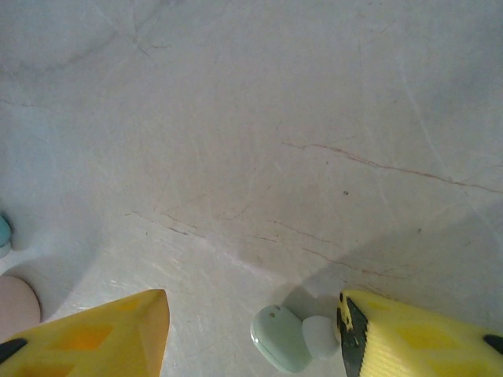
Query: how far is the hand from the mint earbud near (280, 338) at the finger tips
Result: 1.3 centimeters
